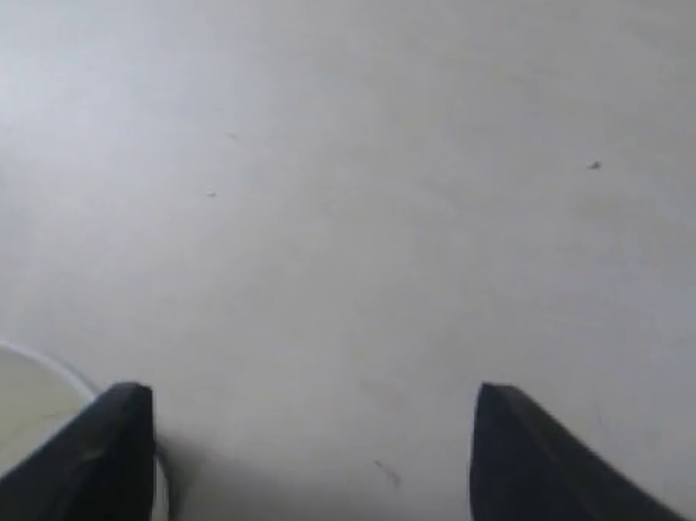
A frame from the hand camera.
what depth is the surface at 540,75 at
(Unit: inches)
About 7.9 in.
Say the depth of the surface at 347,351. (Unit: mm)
About 201 mm.
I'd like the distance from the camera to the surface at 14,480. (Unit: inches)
About 3.4 in.
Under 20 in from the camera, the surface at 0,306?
Yes.
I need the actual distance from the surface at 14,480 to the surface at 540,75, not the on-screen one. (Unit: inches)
About 6.4 in.
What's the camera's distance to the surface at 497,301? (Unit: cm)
About 19.4 cm.
